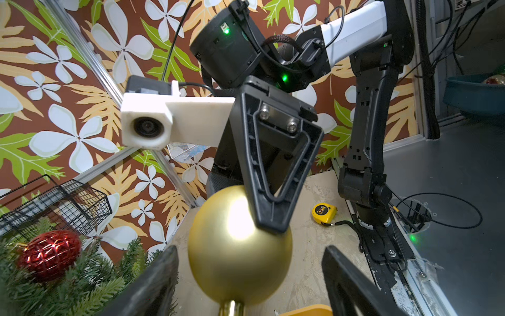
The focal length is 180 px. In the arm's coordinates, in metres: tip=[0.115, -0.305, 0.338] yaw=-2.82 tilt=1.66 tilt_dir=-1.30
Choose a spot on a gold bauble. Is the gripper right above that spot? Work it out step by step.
Gold bauble: pixel (239, 256)
Spot straight below the gripper: (251, 256)
Gap right in the picture ≈ 0.003 m
Gap up in the picture ≈ -0.014 m
Picture right, in the arm's axes = (cos(yaw), sin(yaw)) = (cos(-2.82), sin(-2.82)) = (-0.949, -0.316)
Picture up, in the arm's axes = (-sin(yaw), cos(yaw)) = (0.316, -0.949)
Move = gap right × picture right + gap up × picture up = 0.003 × (-0.949, -0.316) + (-0.014) × (0.316, -0.949) = (-0.007, 0.012) m
Target = tip + move = (0.115, -0.305) + (-0.007, 0.012) = (0.108, -0.293) m
Length of the move = √((-0.007)² + 0.012²) = 0.014 m
Lined up (within 0.02 m)? 0.014 < 0.02, so yes
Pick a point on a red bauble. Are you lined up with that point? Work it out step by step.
Red bauble: pixel (51, 252)
Spot straight below the gripper: (251, 256)
Gap right in the picture ≈ -0.253 m
Gap up in the picture ≈ 0.086 m
Picture right, in the arm's axes = (cos(yaw), sin(yaw)) = (cos(-2.82), sin(-2.82)) = (-0.949, -0.316)
Picture up, in the arm's axes = (-sin(yaw), cos(yaw)) = (0.316, -0.949)
Move = gap right × picture right + gap up × picture up = -0.253 × (-0.949, -0.316) + 0.086 × (0.316, -0.949) = (0.267, -0.002) m
Target = tip + move = (0.115, -0.305) + (0.267, -0.002) = (0.382, -0.307) m
Length of the move = √(0.267² + (-0.002)²) = 0.267 m
Lined up (within 0.02 m)? 0.267 ≥ 0.02, so no
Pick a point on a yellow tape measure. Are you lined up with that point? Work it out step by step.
Yellow tape measure: pixel (323, 211)
Spot straight below the gripper: (251, 256)
Gap right in the picture ≈ 0.082 m
Gap up in the picture ≈ 0.332 m
Picture right, in the arm's axes = (cos(yaw), sin(yaw)) = (cos(-2.82), sin(-2.82)) = (-0.949, -0.316)
Picture up, in the arm's axes = (-sin(yaw), cos(yaw)) = (0.316, -0.949)
Move = gap right × picture right + gap up × picture up = 0.082 × (-0.949, -0.316) + 0.332 × (0.316, -0.949) = (0.027, -0.341) m
Target = tip + move = (0.115, -0.305) + (0.027, -0.341) = (0.142, -0.646) m
Length of the move = √(0.027² + (-0.341)²) = 0.342 m
Lined up (within 0.02 m)? 0.342 ≥ 0.02, so no
